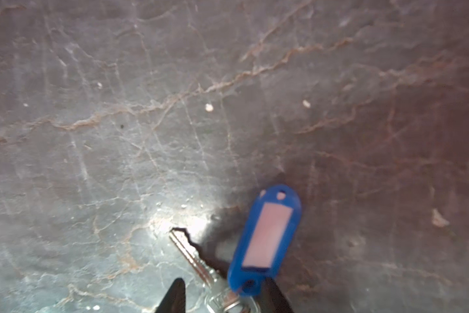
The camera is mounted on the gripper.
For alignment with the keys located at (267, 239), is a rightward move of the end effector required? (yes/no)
Yes
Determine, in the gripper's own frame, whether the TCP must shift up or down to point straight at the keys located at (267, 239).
Up
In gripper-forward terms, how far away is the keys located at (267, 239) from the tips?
0.3 inches
